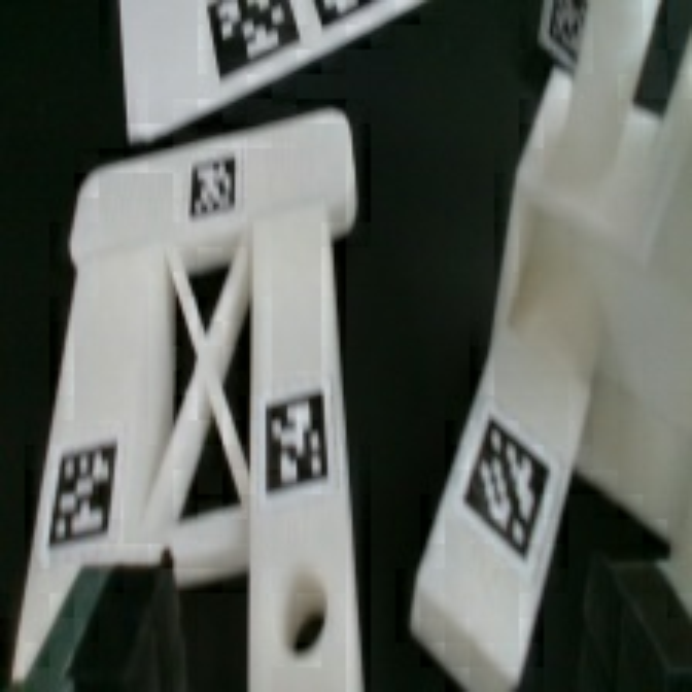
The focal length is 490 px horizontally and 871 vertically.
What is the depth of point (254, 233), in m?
0.194
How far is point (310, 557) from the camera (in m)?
0.147
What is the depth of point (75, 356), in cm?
18.3
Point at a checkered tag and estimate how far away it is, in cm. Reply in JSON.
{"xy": [84, 477], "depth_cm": 16.6}
